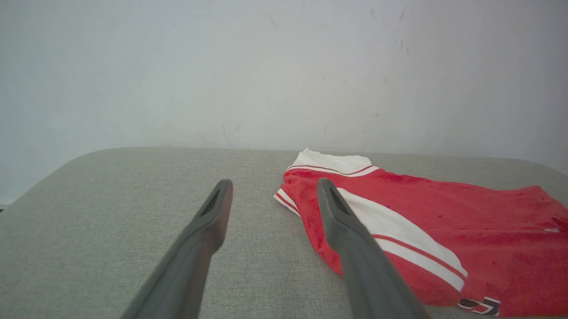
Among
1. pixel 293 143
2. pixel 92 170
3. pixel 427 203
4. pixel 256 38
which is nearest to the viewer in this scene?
pixel 427 203

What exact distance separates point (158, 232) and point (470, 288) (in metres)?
0.321

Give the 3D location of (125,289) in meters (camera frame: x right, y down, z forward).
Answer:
(-0.142, 0.125, 0.194)

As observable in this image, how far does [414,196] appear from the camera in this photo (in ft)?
1.022

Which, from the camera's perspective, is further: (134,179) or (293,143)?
(293,143)

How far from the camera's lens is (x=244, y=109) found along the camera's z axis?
543 millimetres

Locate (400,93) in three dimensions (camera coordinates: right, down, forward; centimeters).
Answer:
(29.1, -14.6, 53.2)

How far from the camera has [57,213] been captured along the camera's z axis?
27.6cm

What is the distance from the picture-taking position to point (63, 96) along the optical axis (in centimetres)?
51.4

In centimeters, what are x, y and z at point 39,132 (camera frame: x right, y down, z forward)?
(-65.2, -5.7, 56.1)

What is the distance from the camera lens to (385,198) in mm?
307

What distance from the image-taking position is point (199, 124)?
56.4cm

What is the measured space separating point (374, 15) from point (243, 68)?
297mm

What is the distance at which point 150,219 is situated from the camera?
0.265 m

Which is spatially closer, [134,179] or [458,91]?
[134,179]

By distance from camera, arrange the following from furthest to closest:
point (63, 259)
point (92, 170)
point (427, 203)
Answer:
point (92, 170)
point (427, 203)
point (63, 259)

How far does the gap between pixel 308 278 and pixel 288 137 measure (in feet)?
1.357

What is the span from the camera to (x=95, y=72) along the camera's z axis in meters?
0.490

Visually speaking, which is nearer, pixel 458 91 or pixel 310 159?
pixel 310 159

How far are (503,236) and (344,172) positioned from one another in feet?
0.682

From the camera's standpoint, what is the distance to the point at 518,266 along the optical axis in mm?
207

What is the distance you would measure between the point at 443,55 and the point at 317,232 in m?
0.519

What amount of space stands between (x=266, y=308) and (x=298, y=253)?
60 millimetres
